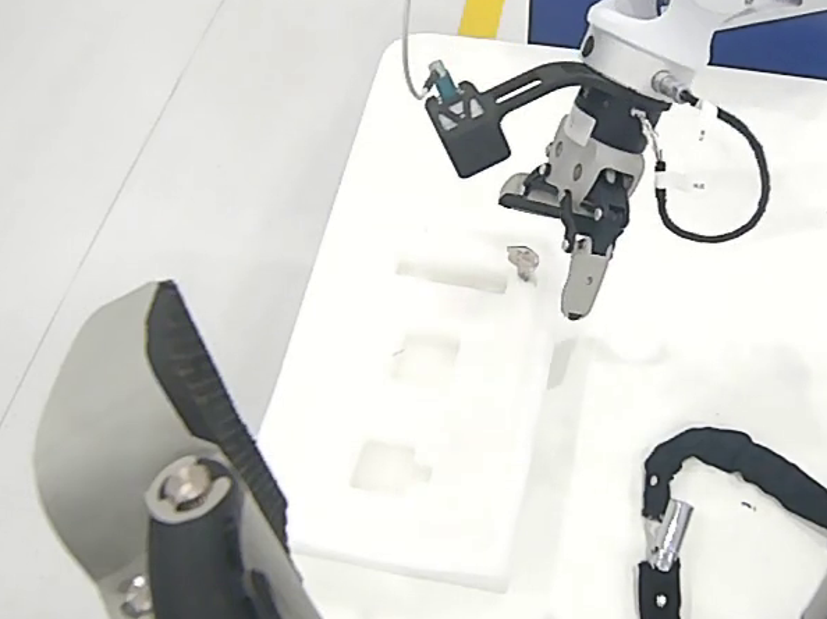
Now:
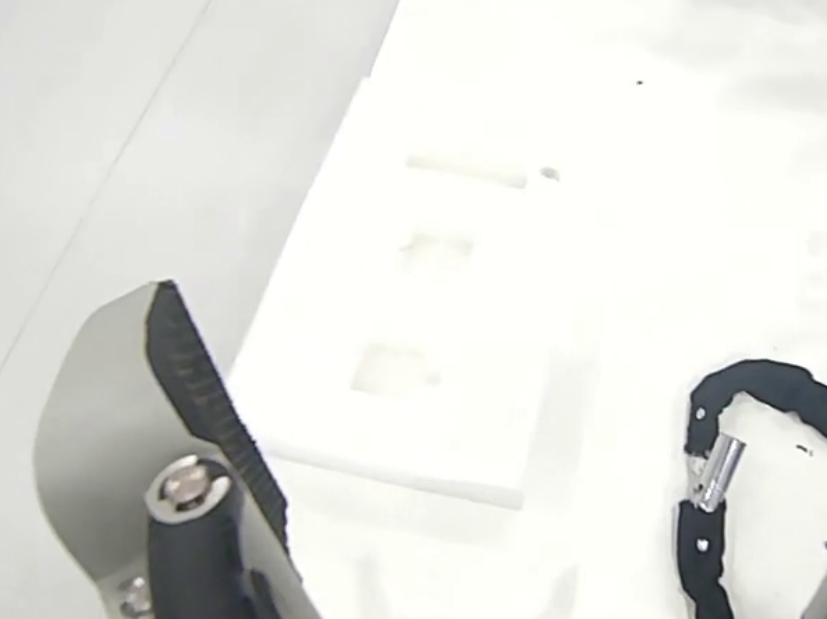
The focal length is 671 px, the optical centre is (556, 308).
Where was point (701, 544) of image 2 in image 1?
[659, 600]
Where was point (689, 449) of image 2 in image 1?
[646, 514]
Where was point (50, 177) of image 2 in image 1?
[27, 264]
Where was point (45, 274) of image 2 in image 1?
[25, 360]
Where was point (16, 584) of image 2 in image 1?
out of view
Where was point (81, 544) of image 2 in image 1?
on the gripper
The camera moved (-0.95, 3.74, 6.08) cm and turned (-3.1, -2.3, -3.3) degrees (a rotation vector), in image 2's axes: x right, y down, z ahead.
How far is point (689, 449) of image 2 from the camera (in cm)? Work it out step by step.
Match in image 1: (646, 514)
Lens distortion: small
With the camera's turn undone = (646, 514) rotated by (3.1, 2.3, 3.3) degrees = (661, 482)
Shift in y = 482 - 449 = 33 px
Pixels from centre = 482 - 308 = 174 px
Depth = (focal length * move down - pixels from centre * move ahead) / shift = (671 * 3.74 - 174 * 6.08) / 33 = (2509.54 - 1057.92) / 33 = 1451.62 / 33 = 44.0 cm
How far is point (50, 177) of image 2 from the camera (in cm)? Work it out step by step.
Match in image 1: (27, 264)
Lens distortion: too large to triangulate
Estimated depth ~ 125.0 cm
